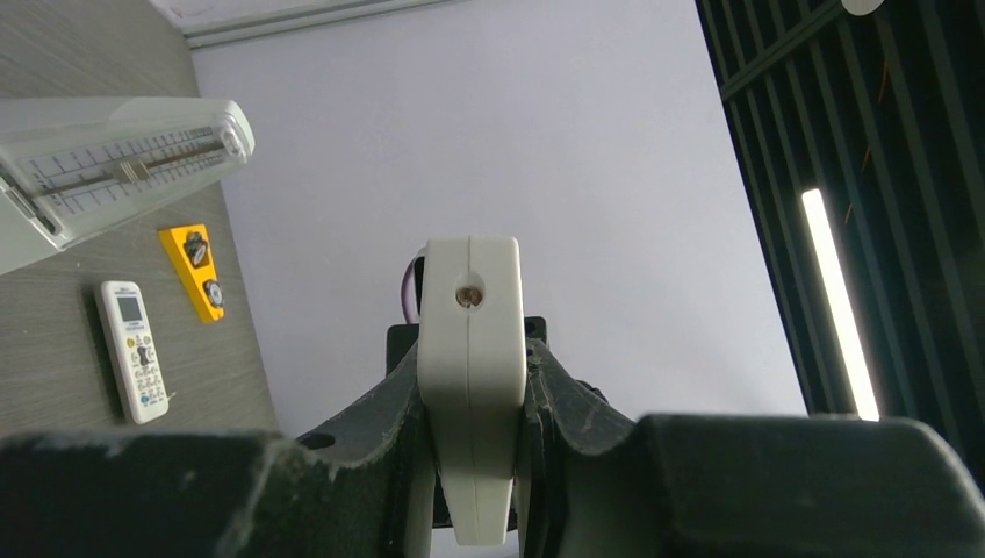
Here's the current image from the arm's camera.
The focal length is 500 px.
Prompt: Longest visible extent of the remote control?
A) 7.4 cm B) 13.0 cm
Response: B)

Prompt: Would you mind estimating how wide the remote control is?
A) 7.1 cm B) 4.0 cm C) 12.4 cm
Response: B)

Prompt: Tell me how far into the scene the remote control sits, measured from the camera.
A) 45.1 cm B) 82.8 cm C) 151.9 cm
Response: A)

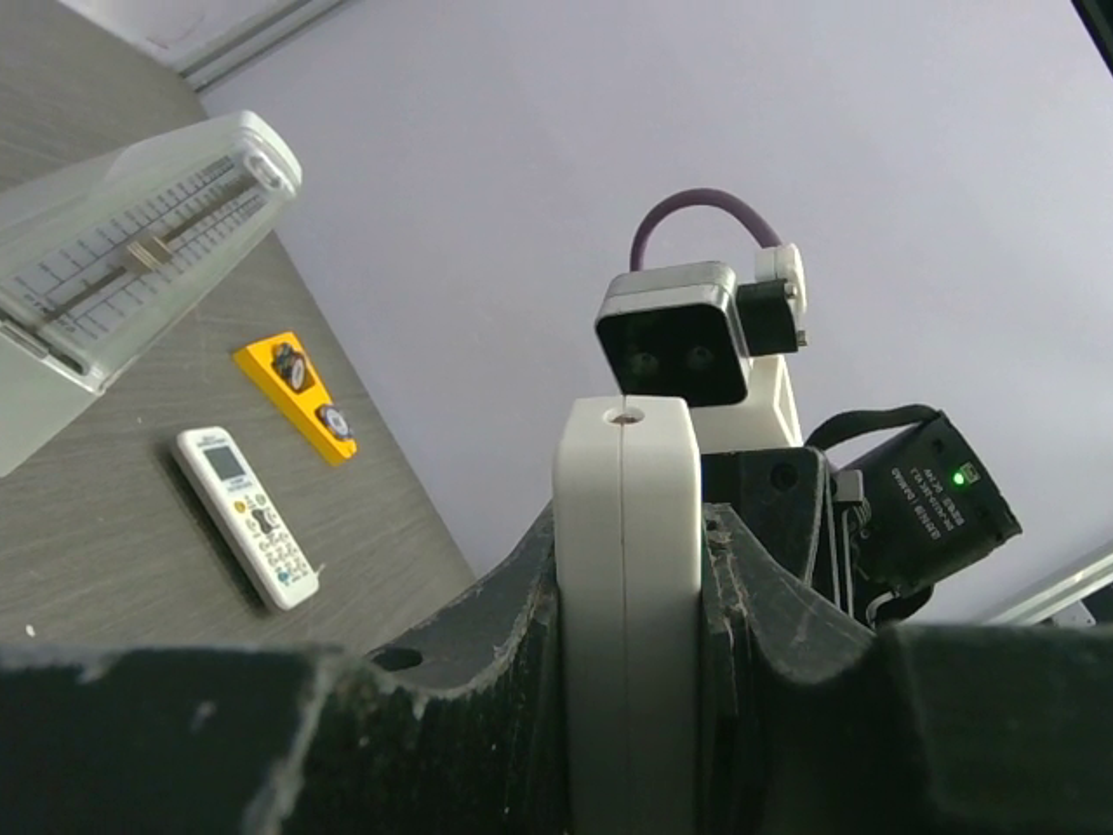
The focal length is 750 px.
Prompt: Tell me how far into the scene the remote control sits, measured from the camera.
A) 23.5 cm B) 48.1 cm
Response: B)

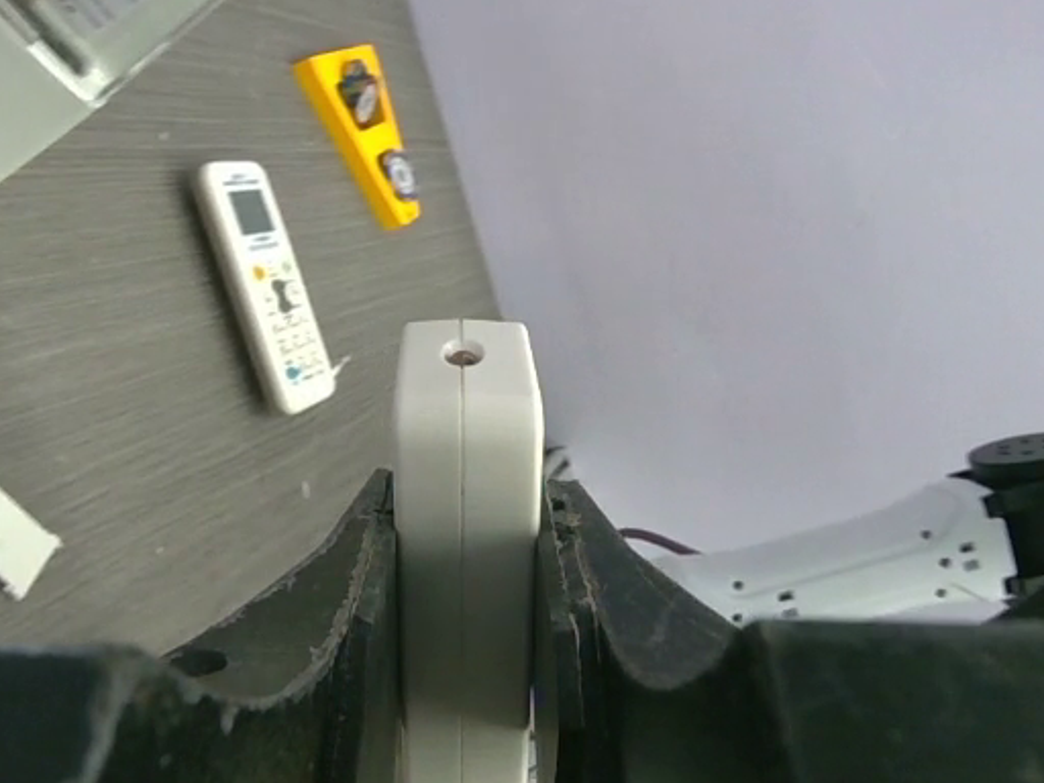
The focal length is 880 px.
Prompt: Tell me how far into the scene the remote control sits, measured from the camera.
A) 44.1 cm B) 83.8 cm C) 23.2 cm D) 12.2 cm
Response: A)

